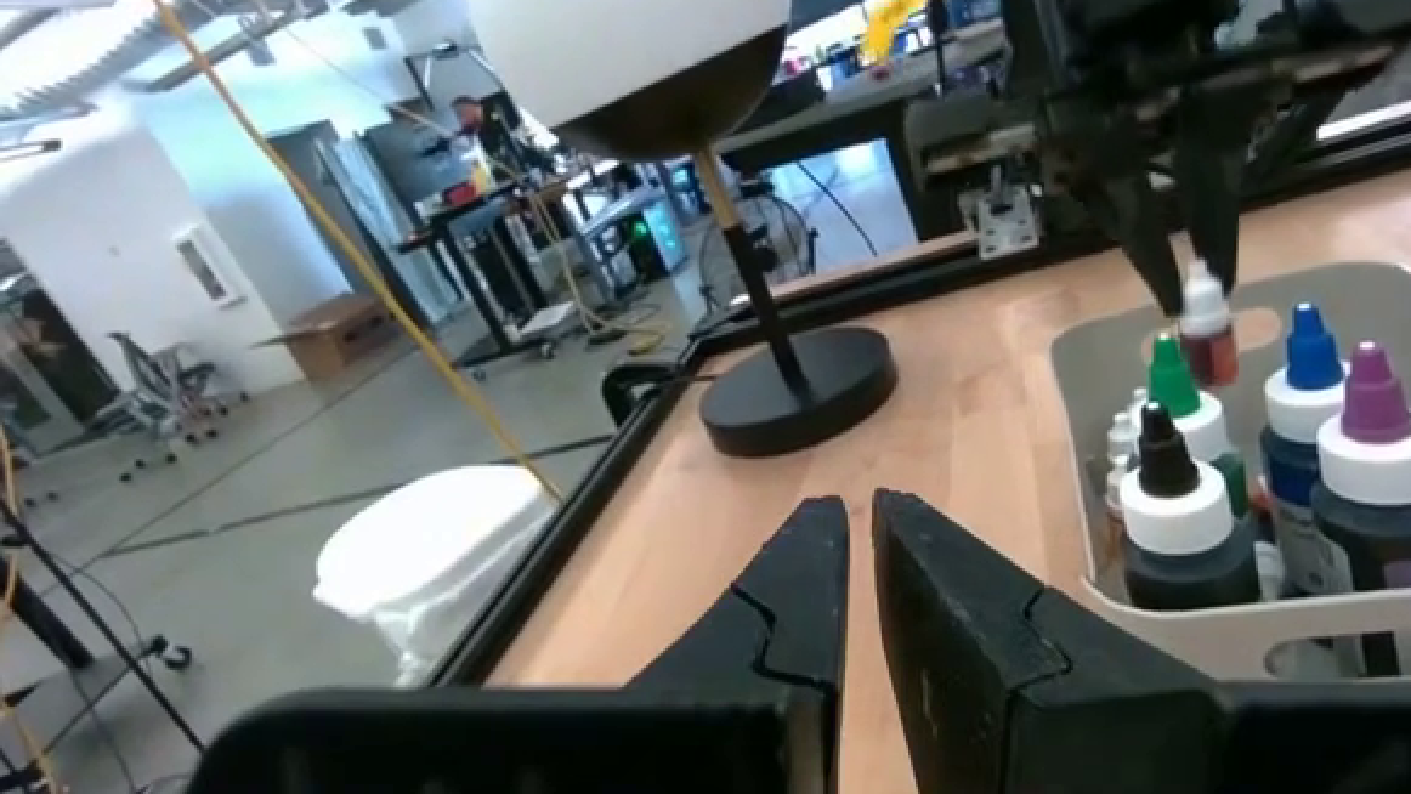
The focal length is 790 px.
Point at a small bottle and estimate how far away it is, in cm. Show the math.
Position in the image: (1205, 331)
Edges: (1194, 263), (1216, 385)
Size in the image = √((1216 - 1194)² + (385 - 263)²) = 124 px
Real size ≈ 4.6 cm
Depth = focal length × real size / size in the image = 790 × 4.6 / 124 = 29.3 cm
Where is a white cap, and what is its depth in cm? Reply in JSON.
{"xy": [1179, 525], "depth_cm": 21.7}
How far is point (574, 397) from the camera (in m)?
3.595
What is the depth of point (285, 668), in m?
2.333
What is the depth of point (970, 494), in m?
0.433
